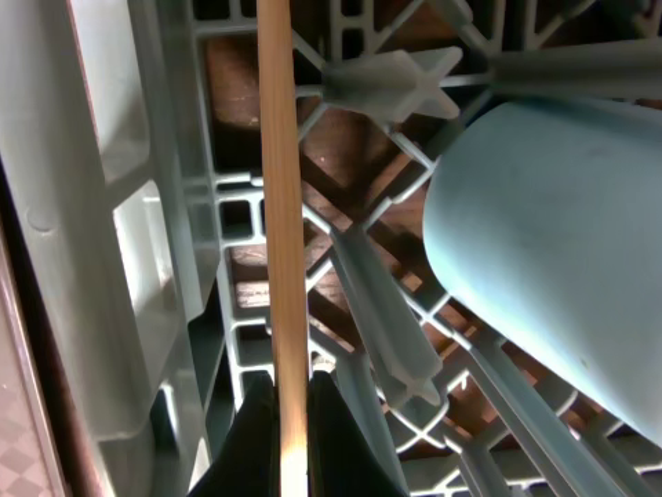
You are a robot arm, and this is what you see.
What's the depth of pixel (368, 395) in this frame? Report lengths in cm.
15.4 cm

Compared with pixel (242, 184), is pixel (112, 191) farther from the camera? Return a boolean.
false

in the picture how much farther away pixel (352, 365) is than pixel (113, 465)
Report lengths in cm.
9.4 cm

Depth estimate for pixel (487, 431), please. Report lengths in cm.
20.0 cm

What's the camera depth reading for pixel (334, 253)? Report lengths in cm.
15.2 cm

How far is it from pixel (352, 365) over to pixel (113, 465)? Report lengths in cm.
10.5 cm

